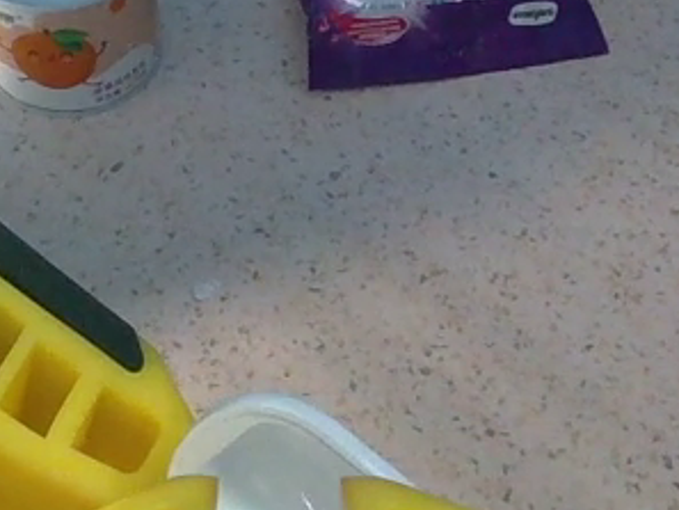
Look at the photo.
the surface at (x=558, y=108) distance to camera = 0.38m.
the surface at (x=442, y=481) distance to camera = 0.30m.
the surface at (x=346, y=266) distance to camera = 0.33m.
